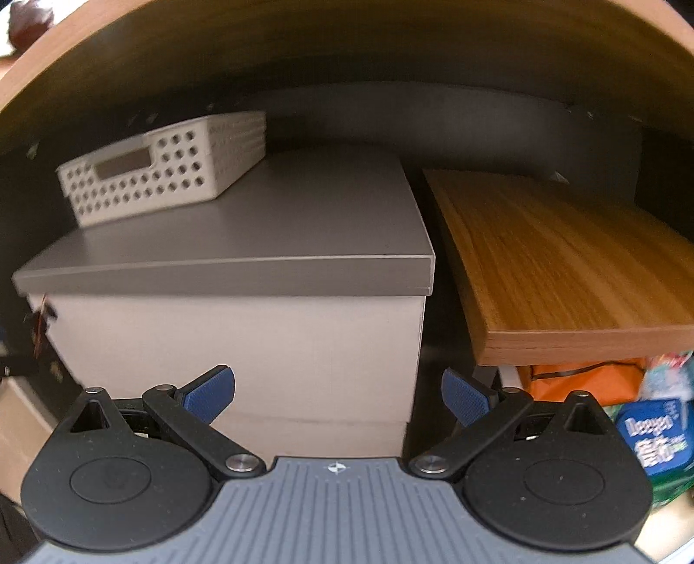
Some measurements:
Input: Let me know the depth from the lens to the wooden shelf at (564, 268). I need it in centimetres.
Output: 20.3
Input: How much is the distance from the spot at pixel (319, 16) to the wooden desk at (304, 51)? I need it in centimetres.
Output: 12.3
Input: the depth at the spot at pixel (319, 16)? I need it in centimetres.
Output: 14.6
